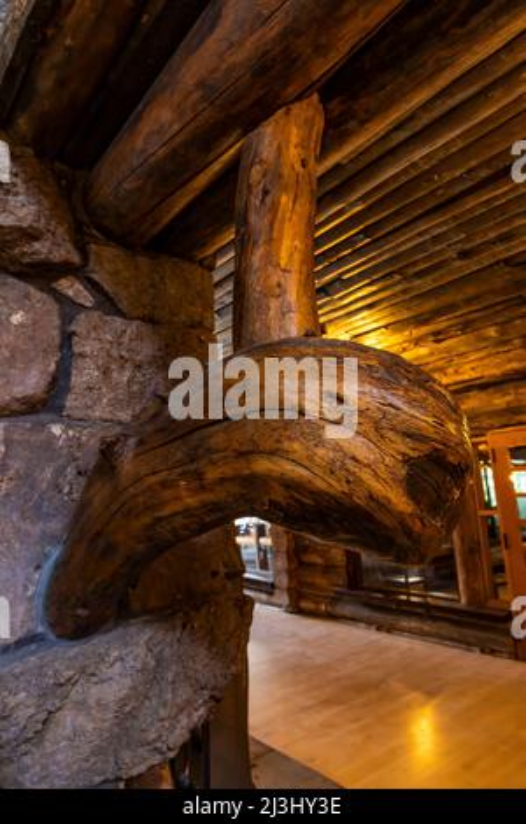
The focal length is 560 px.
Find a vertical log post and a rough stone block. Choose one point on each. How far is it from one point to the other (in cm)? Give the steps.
Vertical log post: pixel (277, 228), depth ≈ 128.8 cm
Rough stone block: pixel (153, 286), depth ≈ 175.0 cm
Offset across the image ≈ 37.8 cm
Depth offset = 175.0 - 128.8 = 46.2 cm
Total distance = √(offset across the image² + depth offset²) = √(37.8² + 46.2²) = 59.7 cm
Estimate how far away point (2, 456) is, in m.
1.42
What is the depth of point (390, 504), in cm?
90.5
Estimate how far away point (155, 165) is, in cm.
139.8
